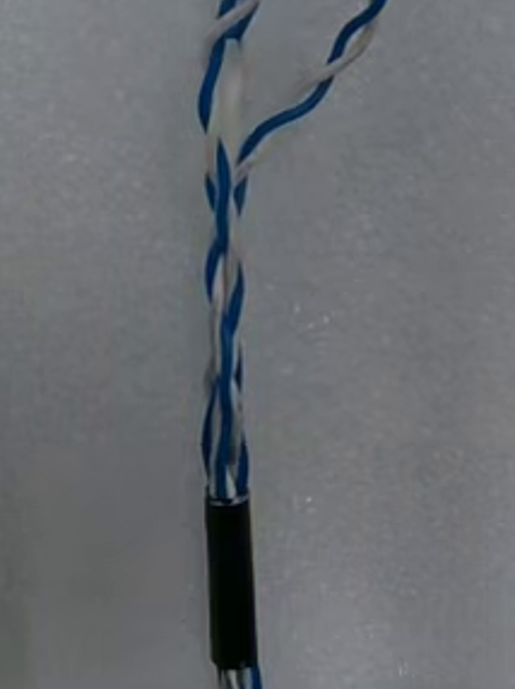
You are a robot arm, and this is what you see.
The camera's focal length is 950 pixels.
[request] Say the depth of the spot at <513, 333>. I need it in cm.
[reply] 11.1 cm
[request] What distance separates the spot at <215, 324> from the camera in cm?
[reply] 10.7 cm
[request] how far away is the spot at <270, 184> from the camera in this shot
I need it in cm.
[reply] 10.4 cm
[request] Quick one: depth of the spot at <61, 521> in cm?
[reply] 11.1 cm
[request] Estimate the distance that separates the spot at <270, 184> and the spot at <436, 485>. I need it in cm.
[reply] 4.1 cm
